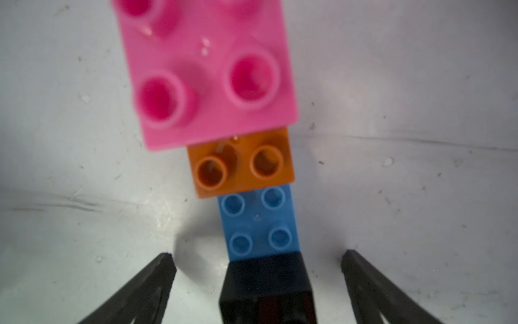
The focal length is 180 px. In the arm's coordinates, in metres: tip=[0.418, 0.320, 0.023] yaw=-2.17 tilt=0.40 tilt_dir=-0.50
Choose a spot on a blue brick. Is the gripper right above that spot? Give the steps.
Blue brick: at (258, 214)
Where the gripper would land: (257, 255)
Offset right in the picture ≈ 0.001 m
Offset up in the picture ≈ 0.029 m
Picture right, in the arm's axes = (cos(yaw), sin(yaw)) = (cos(-2.17), sin(-2.17)) = (-0.564, -0.826)
Picture up, in the arm's axes = (-sin(yaw), cos(yaw)) = (0.826, -0.564)
Move = offset right * picture right + offset up * picture up = 0.001 * (-0.564, -0.826) + 0.029 * (0.826, -0.564) = (0.023, -0.017) m
Goal = tip + move = (0.418, 0.320) + (0.023, -0.017) = (0.441, 0.303) m
Distance to move = sqrt(0.023^2 + (-0.017)^2) = 0.029 m
Lined up (within 0.02 m)? 0.029 >= 0.02, so no
